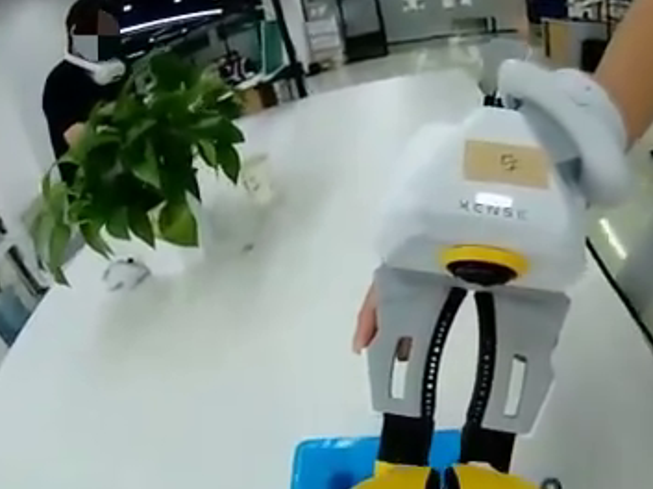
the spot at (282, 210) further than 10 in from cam Yes
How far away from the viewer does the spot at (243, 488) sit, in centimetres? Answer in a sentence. The spot at (243, 488) is at a depth of 28.6 cm.
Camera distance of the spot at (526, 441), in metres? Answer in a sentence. From the viewpoint of this photo, the spot at (526, 441) is 0.237 m away.
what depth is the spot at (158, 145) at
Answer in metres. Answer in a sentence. From the viewpoint of this photo, the spot at (158, 145) is 0.467 m away.
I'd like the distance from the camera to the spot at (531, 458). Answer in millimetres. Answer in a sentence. Measured from the camera, the spot at (531, 458) is 224 mm away.
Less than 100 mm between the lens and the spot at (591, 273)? No
